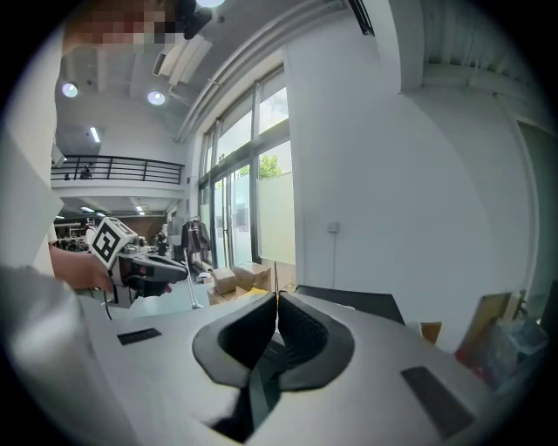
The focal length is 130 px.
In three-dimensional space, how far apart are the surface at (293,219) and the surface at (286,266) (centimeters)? 64.5 centimeters
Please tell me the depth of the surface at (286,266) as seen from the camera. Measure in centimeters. 174.5 centimeters
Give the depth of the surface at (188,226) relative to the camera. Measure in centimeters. 281.6 centimeters
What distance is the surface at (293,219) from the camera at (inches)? 65.8 inches
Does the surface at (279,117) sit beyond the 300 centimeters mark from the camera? nope
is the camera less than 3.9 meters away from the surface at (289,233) yep
